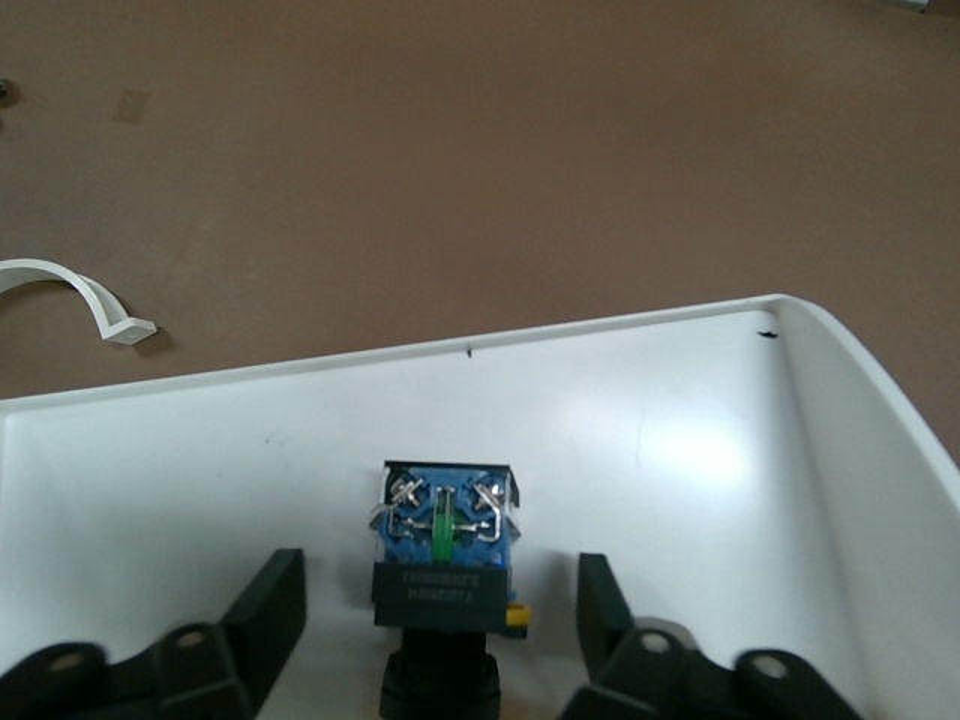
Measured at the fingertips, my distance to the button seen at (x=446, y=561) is 1.7 cm.
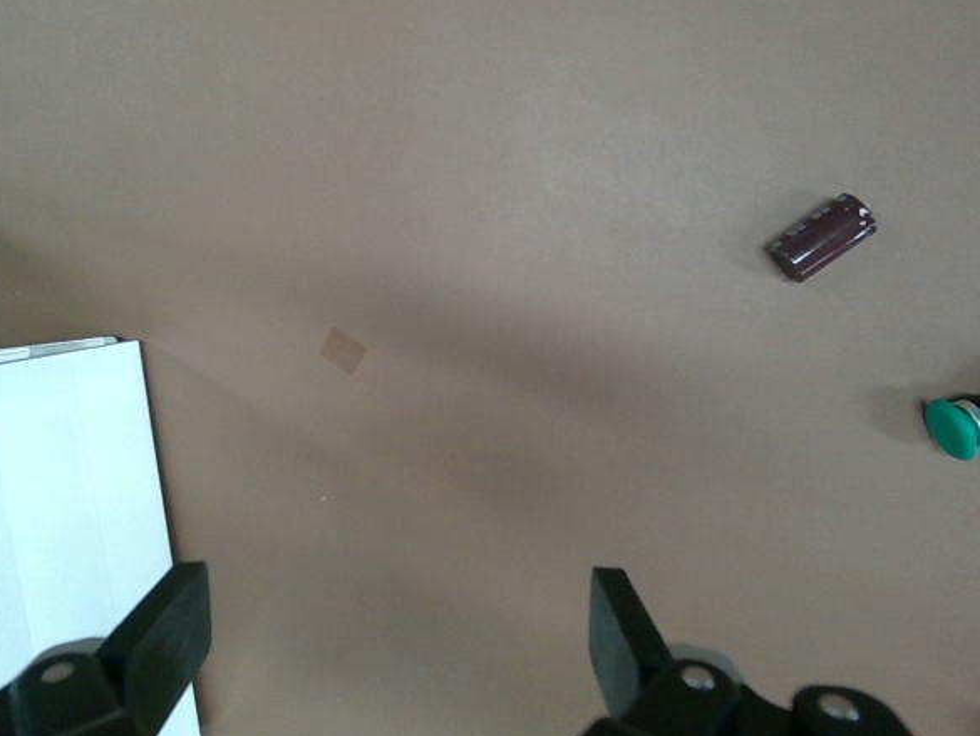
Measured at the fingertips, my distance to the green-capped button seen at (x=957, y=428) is 38.3 cm.
